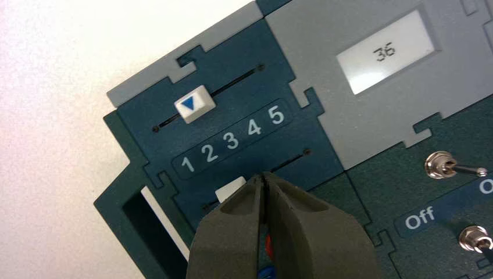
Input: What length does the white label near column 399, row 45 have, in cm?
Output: approx. 4.9 cm
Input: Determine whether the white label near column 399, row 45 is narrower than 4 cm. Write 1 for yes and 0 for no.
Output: 1
